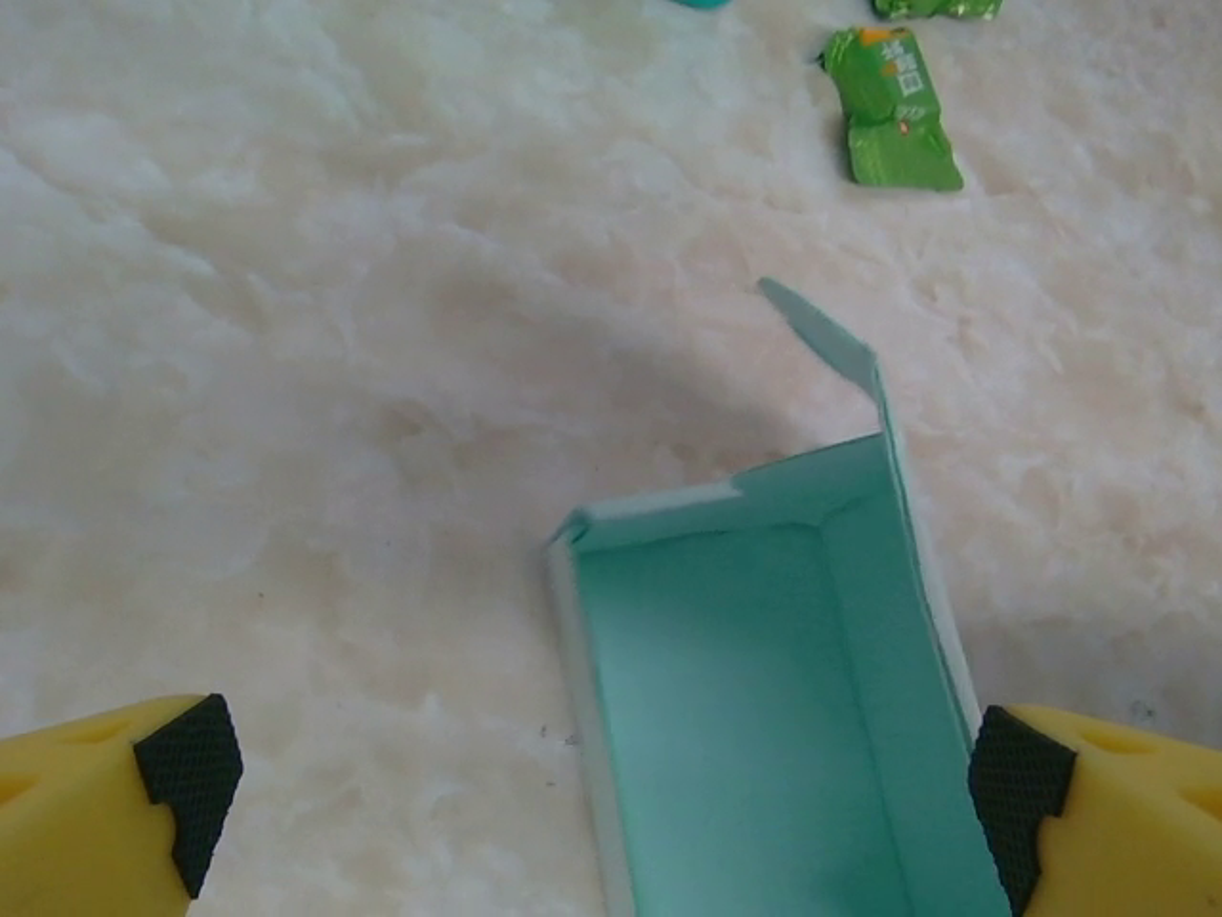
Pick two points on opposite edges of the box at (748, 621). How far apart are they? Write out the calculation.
Real size ≈ 11.5 cm
Opposite edges: (565, 654), (939, 588)
Size in the image = √((939 − 565)² + (654 − 588)²) = 380 px
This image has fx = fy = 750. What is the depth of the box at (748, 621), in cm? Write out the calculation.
Distance = focal length × real size / size in the image = 750 × 11.5 / 380 = 22.7 cm
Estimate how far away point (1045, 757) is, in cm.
8.0
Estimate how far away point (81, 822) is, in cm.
6.8
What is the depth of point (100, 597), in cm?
19.8
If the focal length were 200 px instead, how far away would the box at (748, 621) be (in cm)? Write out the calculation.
Distance = focal length × real size / size in the image = 200 × 11.5 / 380 = 6.1 cm
